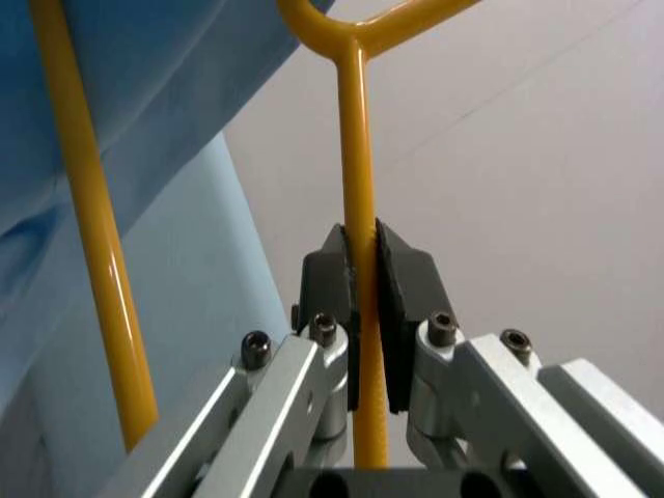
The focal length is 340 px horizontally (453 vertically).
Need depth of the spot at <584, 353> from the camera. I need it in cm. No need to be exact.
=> 55 centimeters
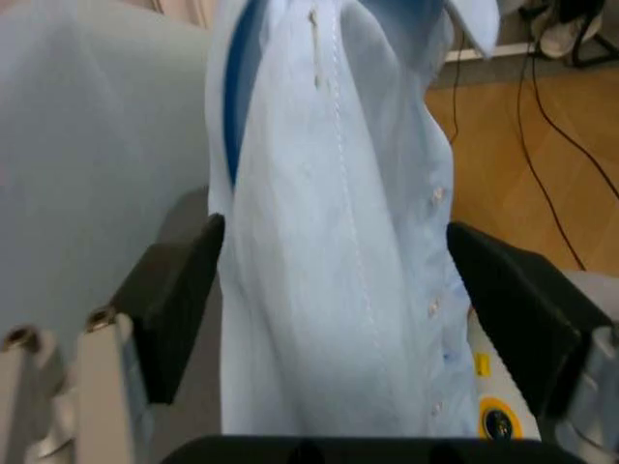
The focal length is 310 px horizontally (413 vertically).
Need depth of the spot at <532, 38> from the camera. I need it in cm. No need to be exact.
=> 149 centimeters
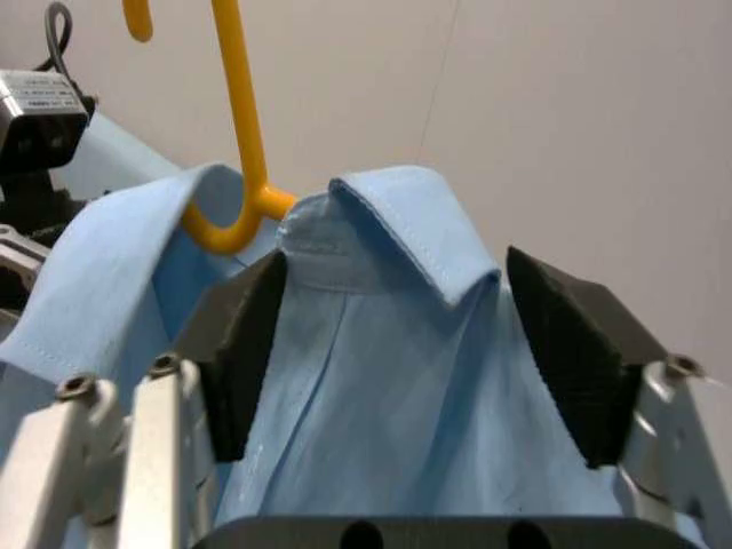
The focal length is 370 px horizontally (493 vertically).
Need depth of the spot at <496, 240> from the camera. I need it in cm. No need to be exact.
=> 55 centimeters
